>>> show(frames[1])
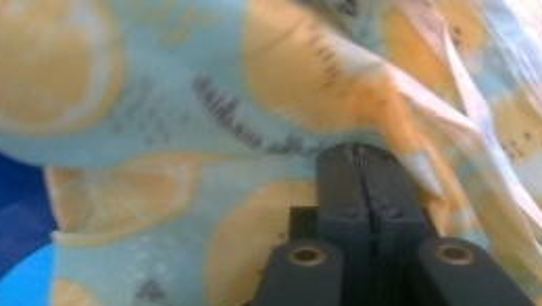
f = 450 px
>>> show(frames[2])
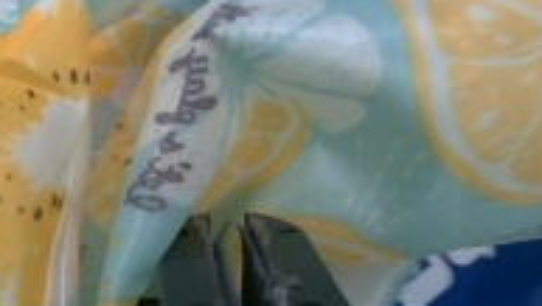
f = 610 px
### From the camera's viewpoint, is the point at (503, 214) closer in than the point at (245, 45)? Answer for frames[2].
no

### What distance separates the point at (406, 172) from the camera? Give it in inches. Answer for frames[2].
approx. 4.3 in

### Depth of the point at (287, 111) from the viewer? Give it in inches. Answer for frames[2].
approx. 4.2 in

